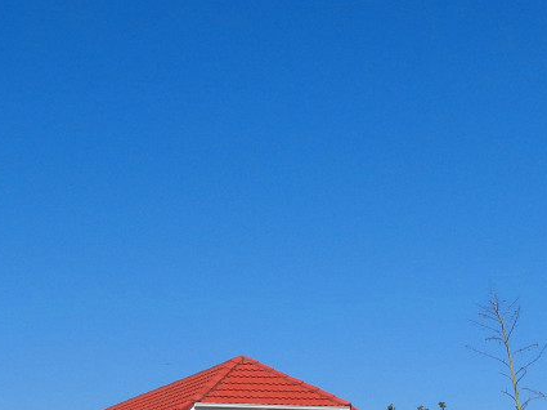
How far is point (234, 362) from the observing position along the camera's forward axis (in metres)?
33.9

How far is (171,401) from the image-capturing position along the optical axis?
3407 centimetres

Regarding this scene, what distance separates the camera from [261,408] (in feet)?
105

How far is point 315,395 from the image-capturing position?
108ft
